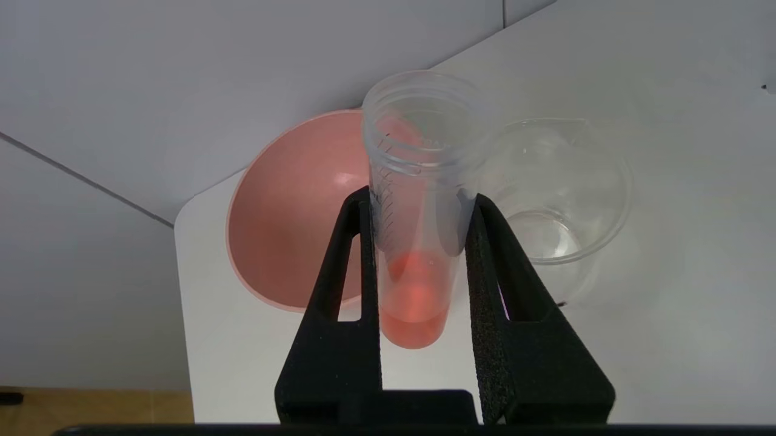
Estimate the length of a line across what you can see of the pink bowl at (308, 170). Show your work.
Real span: about 14.3 cm
Edges: (249, 290), (340, 111)
Span in the image = sqrt((340 - 249)^2 + (290 - 111)^2) = 201 px
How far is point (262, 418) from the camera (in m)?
0.29
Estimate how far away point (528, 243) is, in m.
0.28
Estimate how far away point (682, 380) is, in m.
0.23
